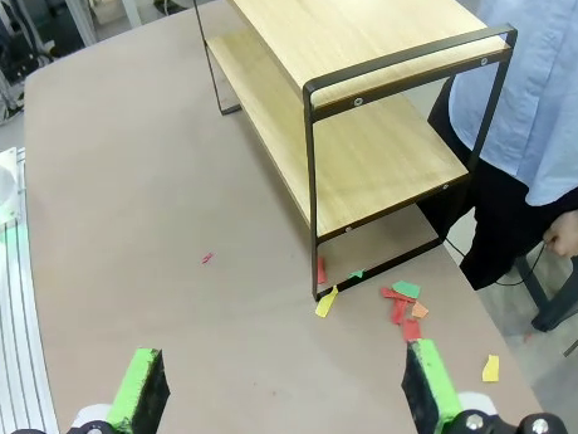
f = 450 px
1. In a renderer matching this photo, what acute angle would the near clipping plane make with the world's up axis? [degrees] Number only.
57
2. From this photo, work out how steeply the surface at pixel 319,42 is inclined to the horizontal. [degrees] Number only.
1
